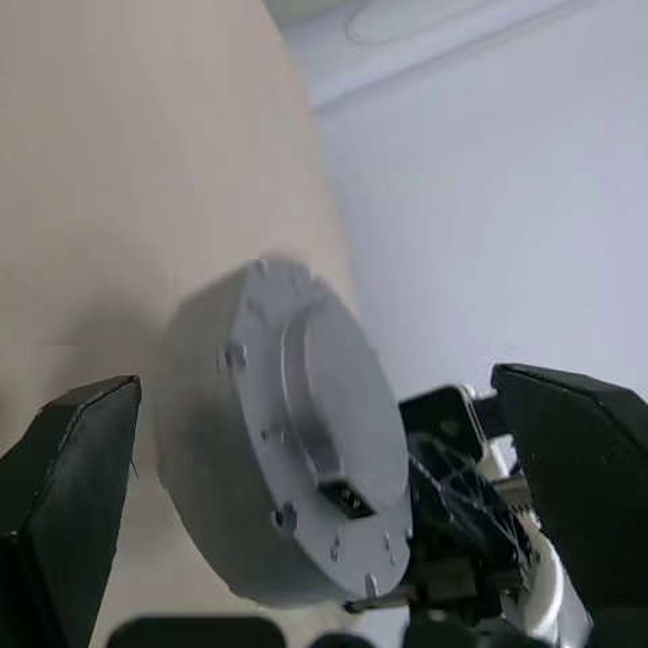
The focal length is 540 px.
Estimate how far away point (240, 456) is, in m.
0.107
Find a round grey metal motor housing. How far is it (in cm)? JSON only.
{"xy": [281, 442], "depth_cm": 11.2}
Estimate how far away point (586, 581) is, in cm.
7.6
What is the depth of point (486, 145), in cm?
88.2
